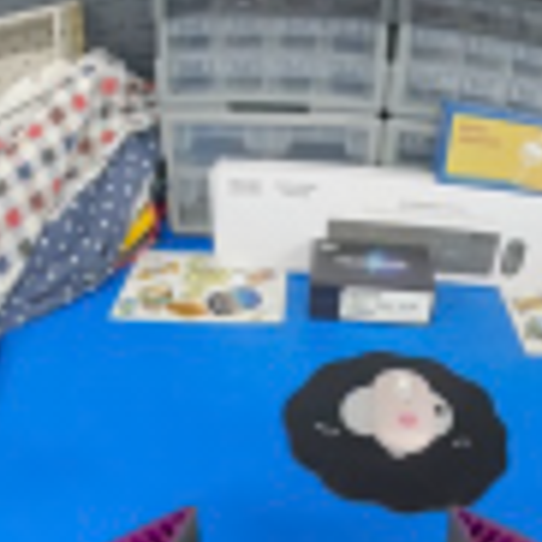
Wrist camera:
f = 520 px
Of the point at <384, 134> and the point at <503, 44>, the one farther from the camera is the point at <384, 134>.
The distance from the point at <384, 134> to the point at <253, 56> is 19.3 centimetres.
The point at <336, 187> appears at a camera distance of 62.3 centimetres.
The z-distance from the camera to the point at <467, 425> is 46.9 centimetres.
The range from the camera to the point at <253, 56> is 61.4 centimetres.
From the look of it, the point at <116, 116> is 70.8 centimetres from the camera.
The range from the camera to the point at <533, 247> is 62.4 centimetres.
